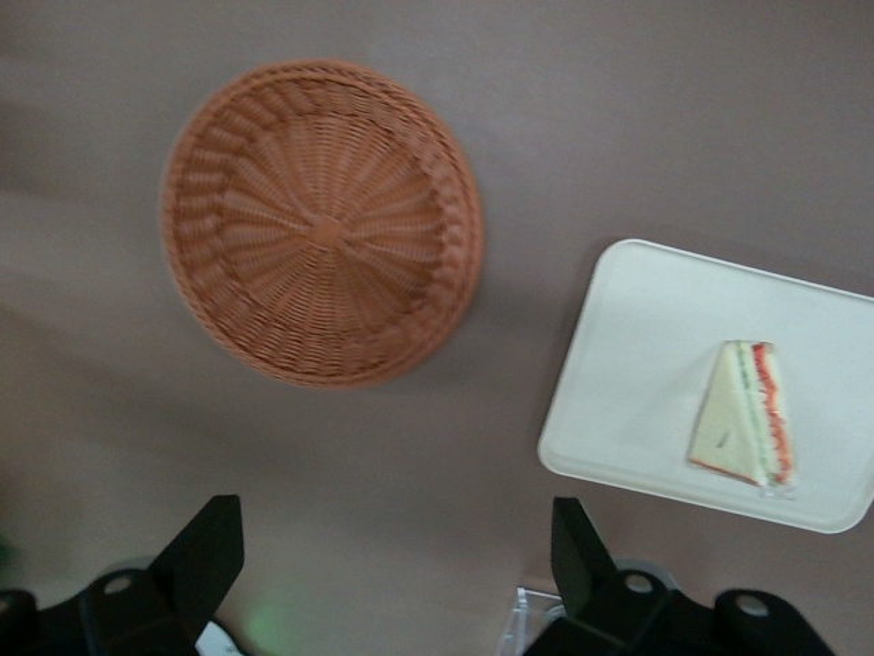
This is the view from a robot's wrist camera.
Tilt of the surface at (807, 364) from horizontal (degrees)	0°
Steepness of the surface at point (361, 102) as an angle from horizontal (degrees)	66°
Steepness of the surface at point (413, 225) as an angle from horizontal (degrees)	1°
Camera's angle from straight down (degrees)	16°
